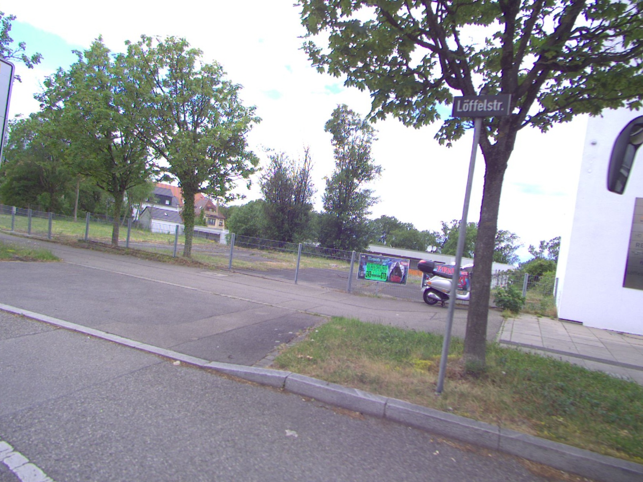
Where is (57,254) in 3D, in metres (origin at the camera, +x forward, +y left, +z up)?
(12.57, 8.32, -0.42)

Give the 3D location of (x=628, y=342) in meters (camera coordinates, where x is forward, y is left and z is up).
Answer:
(7.68, -6.02, -1.91)

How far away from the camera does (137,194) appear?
6234cm

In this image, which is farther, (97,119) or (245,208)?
(245,208)

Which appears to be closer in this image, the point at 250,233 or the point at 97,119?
the point at 97,119

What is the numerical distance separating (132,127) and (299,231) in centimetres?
2557

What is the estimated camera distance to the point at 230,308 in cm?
720

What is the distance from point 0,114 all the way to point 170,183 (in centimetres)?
492

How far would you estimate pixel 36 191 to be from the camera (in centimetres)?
5952

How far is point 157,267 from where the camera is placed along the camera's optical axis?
1201cm

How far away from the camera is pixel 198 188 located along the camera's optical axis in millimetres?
14963

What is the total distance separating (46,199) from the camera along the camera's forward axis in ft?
190

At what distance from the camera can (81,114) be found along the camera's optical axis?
42.5 feet

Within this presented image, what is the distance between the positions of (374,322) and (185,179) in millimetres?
10827

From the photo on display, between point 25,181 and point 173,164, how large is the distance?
5780cm

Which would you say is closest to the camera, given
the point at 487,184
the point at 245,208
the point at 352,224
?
the point at 487,184

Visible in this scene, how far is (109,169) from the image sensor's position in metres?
16.4

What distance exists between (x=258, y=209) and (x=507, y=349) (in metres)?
38.7

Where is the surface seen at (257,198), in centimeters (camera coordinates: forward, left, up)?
(4736, 764, 484)

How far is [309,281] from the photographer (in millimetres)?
13768

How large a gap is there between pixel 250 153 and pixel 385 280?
906 cm

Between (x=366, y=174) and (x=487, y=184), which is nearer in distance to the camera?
(x=487, y=184)

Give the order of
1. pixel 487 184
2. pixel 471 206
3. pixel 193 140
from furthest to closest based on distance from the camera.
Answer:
pixel 193 140 → pixel 487 184 → pixel 471 206
